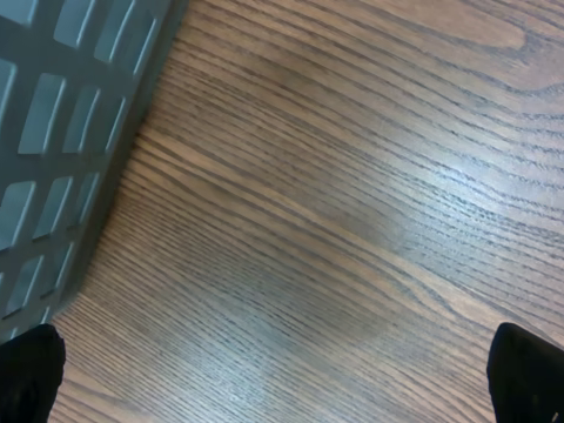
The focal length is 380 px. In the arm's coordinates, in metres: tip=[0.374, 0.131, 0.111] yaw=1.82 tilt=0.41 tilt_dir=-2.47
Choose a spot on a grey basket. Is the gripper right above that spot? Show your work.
Grey basket: at (22, 75)
Spot straight below the gripper: (302, 255)
Error right in the picture ≈ -0.082 m
Error up in the picture ≈ 0.075 m
Picture right, in the arm's axes = (cos(yaw), sin(yaw)) = (cos(1.82), sin(1.82)) = (-0.247, 0.969)
Picture up, in the arm's axes = (-sin(yaw), cos(yaw)) = (-0.969, -0.247)
Move = error right * picture right + error up * picture up = -0.082 * (-0.247, 0.969) + 0.075 * (-0.969, -0.247) = (-0.052, -0.098) m
New position = tip + move = (0.374, 0.131) + (-0.052, -0.098) = (0.322, 0.033) m
Length of the move = sqrt((-0.052)^2 + (-0.098)^2) = 0.111 m
Lined up (within 0.02 m)? 0.111 >= 0.02, so no
